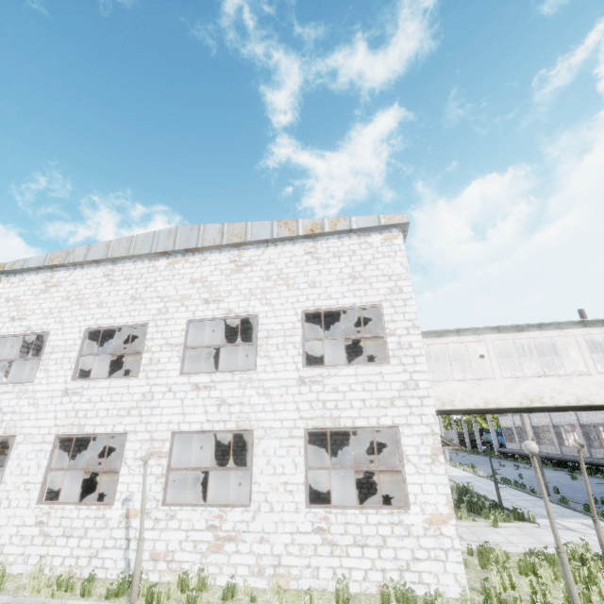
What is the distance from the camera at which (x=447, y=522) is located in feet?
26.1

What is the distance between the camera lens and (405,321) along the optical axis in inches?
404

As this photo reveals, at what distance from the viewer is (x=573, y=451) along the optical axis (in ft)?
102

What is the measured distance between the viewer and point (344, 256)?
11.6m

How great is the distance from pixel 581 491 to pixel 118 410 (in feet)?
89.7

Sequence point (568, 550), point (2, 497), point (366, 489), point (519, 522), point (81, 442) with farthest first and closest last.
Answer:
point (81, 442), point (366, 489), point (519, 522), point (2, 497), point (568, 550)

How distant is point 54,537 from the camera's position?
945 centimetres

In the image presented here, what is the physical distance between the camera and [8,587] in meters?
8.41

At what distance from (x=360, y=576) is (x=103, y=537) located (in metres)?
7.69

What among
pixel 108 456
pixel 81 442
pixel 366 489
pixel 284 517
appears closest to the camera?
pixel 284 517

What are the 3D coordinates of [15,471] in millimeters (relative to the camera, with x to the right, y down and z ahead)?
(-9951, 5885, 10492)

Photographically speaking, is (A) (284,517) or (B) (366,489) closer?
(A) (284,517)

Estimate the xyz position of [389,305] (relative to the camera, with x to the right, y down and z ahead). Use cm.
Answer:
(305, 12, 1056)

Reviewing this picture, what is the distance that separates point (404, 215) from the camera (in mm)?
11547

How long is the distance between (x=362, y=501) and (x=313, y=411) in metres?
9.95

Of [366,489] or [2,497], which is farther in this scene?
[366,489]

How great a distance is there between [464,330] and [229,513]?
10.7m

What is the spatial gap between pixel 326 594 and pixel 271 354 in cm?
653

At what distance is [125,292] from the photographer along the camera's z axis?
12.7 meters

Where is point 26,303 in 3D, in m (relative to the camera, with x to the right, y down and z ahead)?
(-12.23, 0.06, 13.43)

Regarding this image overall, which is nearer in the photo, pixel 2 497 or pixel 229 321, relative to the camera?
pixel 2 497

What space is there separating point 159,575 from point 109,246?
12.2 metres

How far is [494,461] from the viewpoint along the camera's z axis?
38062 mm
